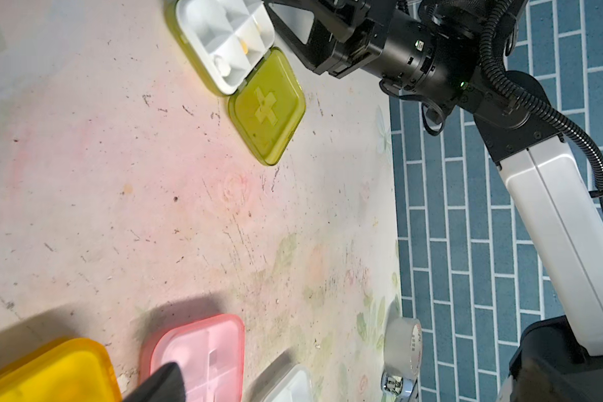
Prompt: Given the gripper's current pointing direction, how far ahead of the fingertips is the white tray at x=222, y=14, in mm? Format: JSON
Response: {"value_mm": 220}

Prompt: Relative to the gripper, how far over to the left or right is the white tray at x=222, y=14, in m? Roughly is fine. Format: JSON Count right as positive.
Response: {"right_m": -0.10}

